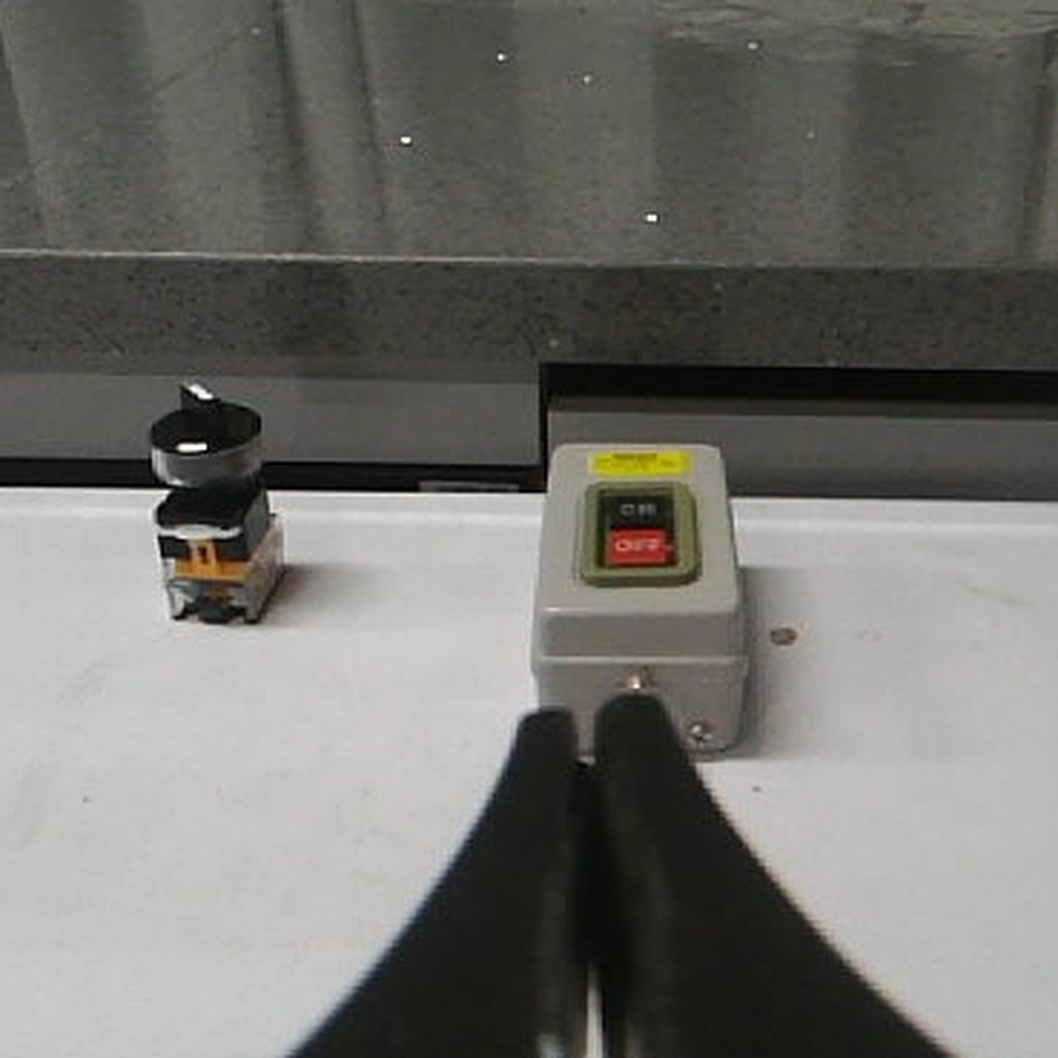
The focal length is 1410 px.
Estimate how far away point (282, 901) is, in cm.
35.3
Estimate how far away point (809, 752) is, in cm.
40.1
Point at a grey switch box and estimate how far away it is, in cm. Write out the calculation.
Position in the image: (643, 583)
Edge pixels: (538, 598), (747, 603)
Apparent span = √((747 - 538)² + (603 - 598)²) = 209 px
Real span ≈ 5.7 cm
Depth = focal length · real span / apparent span = 1410 · 5.7 / 209 = 38.5 cm
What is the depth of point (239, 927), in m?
0.346
